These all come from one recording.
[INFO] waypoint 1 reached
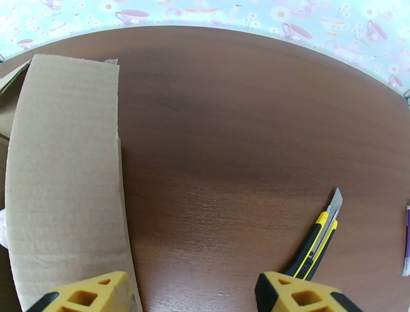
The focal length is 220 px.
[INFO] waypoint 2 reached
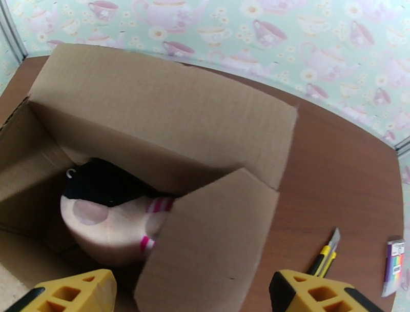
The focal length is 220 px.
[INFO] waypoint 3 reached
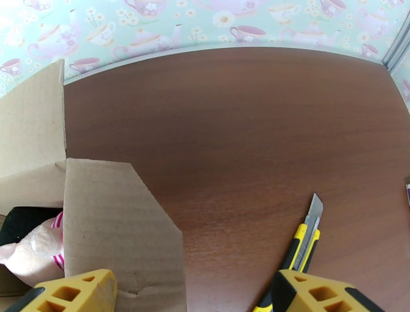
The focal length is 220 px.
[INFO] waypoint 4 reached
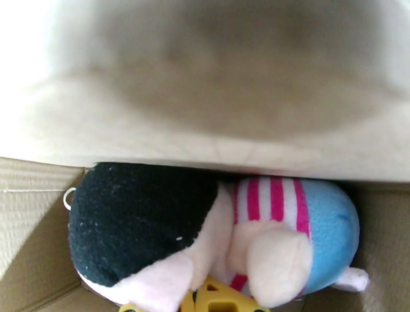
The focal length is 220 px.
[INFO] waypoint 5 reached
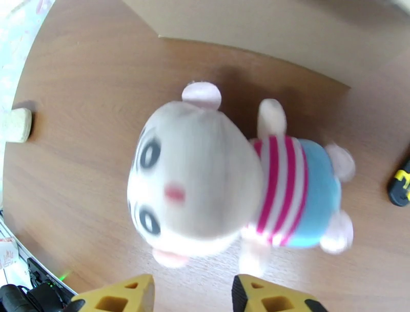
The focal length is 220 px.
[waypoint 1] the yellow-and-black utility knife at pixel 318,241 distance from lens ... 21.7 cm
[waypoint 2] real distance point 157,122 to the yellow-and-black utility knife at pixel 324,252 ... 32.0 cm
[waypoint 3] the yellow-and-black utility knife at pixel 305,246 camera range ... 21.4 cm
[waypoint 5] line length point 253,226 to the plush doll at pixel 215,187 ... 4.8 cm
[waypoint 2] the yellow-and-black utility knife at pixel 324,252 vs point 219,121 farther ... the yellow-and-black utility knife at pixel 324,252
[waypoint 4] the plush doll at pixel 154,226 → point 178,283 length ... 2.3 cm
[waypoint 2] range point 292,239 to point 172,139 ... 25.7 cm
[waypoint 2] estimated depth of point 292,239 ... 29.8 cm
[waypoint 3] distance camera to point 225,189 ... 25.4 cm
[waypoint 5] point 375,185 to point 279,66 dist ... 16.4 cm
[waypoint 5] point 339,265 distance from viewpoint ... 18.0 cm
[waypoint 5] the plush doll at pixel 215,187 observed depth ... 10.9 cm
